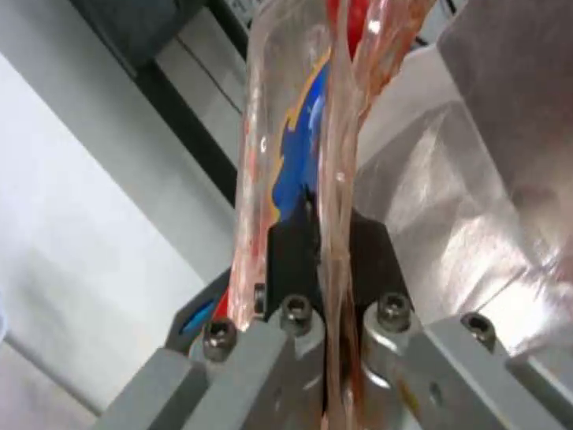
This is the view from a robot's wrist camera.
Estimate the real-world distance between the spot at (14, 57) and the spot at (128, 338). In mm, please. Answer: 525 millimetres.
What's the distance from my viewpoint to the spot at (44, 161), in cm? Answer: 72.1 centimetres.
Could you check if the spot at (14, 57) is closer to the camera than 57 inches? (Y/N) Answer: Y.
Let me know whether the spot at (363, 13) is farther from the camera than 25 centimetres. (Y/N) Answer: N.
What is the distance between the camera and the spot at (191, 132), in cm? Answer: 83.5 centimetres.
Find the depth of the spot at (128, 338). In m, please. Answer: 0.938 metres.
